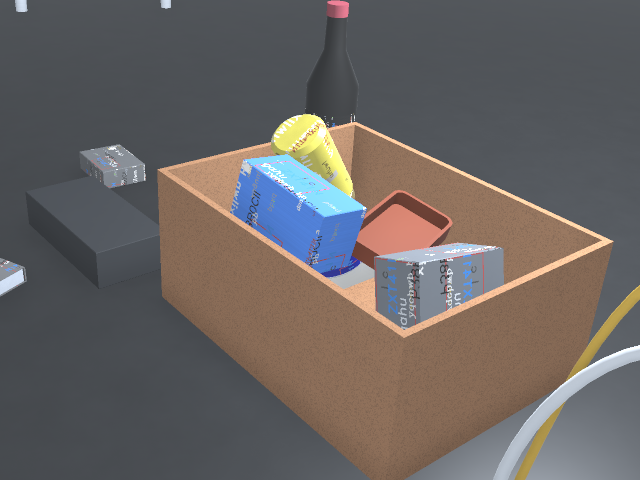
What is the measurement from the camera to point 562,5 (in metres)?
2.647

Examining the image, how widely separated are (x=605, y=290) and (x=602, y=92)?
2.937 feet

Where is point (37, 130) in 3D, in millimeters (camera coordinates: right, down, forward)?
(-499, -193, 1481)

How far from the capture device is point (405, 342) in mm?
688

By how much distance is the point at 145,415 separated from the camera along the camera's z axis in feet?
2.746

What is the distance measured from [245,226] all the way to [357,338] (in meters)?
0.181

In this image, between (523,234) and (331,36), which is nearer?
(523,234)

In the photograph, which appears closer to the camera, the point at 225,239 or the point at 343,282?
the point at 225,239

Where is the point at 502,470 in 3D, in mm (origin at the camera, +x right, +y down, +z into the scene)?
(122, 155, 563)

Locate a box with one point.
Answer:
(434, 280)

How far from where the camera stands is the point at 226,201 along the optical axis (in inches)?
40.33

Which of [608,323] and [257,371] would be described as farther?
[257,371]

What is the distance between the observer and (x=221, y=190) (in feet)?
3.321

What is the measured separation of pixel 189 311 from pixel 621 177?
33.02 inches

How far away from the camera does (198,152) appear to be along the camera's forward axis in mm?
1435

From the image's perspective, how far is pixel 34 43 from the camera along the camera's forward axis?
6.392 feet

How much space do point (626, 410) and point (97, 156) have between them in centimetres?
86.1

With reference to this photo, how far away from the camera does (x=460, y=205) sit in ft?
3.287
